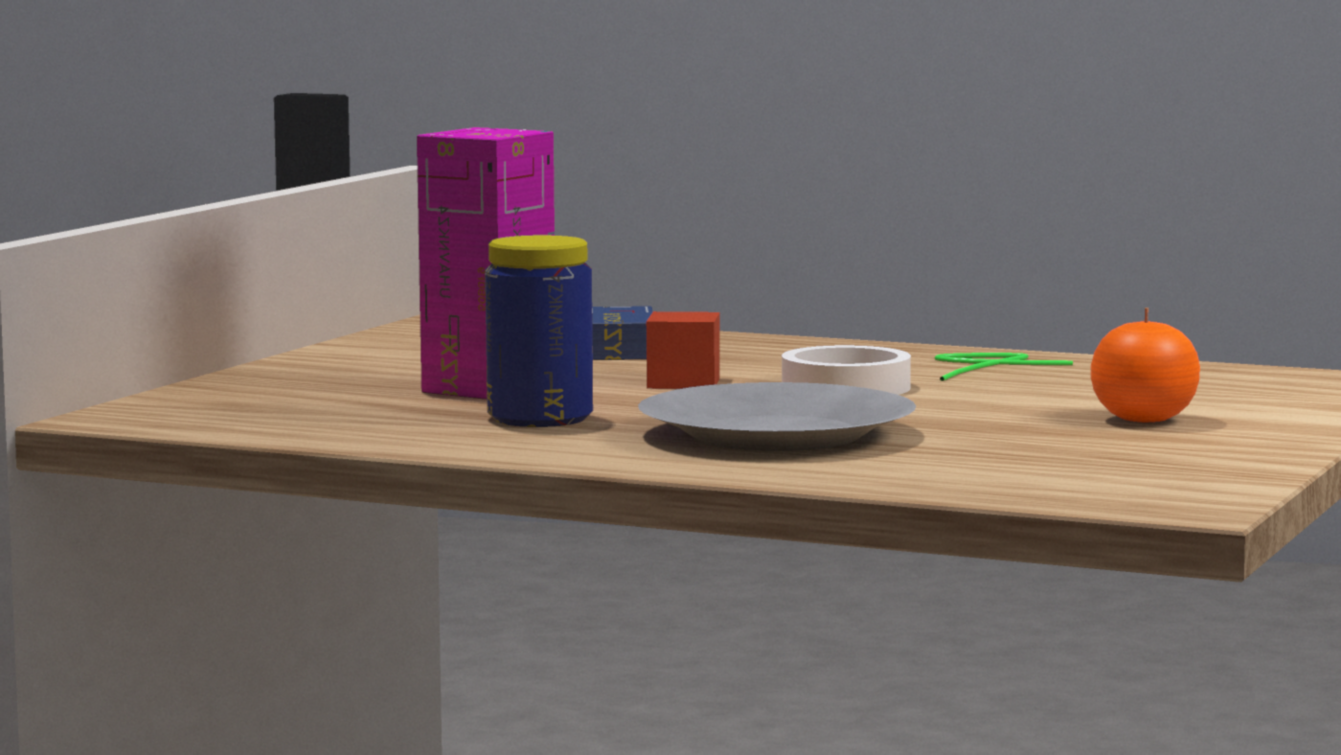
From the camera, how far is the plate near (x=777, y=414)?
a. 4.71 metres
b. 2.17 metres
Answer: b. 2.17 metres
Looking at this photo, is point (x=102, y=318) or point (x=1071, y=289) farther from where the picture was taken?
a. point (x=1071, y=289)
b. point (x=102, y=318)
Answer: a. point (x=1071, y=289)
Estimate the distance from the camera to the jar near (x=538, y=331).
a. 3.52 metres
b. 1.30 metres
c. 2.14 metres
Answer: c. 2.14 metres
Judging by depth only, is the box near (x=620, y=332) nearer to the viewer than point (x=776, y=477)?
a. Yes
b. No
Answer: b. No
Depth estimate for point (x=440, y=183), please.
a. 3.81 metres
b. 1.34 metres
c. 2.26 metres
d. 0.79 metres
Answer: c. 2.26 metres
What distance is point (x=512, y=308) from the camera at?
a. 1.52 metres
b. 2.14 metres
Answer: b. 2.14 metres
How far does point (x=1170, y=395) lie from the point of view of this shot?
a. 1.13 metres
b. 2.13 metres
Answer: b. 2.13 metres
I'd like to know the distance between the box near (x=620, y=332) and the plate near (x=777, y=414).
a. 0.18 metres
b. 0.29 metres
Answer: b. 0.29 metres
